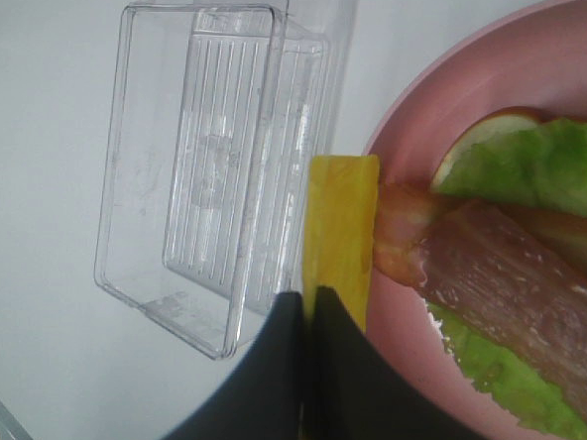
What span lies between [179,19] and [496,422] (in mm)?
302

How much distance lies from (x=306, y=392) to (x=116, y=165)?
0.271 meters

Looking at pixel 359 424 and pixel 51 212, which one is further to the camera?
pixel 51 212

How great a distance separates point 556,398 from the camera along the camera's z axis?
18.5 centimetres

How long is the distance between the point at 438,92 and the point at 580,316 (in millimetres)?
102

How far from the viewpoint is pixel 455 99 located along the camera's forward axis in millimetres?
213

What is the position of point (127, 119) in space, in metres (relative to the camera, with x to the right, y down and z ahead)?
(-0.113, -0.069, 0.338)

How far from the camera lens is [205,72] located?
328 millimetres

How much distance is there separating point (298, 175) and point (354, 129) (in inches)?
1.72

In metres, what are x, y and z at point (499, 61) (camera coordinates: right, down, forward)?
(0.084, -0.064, 0.200)

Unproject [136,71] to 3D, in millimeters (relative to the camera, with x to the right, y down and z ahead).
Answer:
(-105, -99, 331)

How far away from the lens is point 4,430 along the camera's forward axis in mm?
566

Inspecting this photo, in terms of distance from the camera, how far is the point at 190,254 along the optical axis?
348 millimetres

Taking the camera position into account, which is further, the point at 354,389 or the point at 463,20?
the point at 463,20

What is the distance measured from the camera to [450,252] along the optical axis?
201mm

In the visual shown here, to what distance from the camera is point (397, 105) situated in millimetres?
212

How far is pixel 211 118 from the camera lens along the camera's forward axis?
0.327 m

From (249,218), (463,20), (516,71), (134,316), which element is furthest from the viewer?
(134,316)

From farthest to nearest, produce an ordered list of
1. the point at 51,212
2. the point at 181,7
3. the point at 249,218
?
the point at 51,212, the point at 249,218, the point at 181,7

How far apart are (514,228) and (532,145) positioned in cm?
3.2

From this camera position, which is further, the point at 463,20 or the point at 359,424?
the point at 463,20

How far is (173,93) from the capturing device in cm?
34.8

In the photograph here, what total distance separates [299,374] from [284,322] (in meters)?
0.010
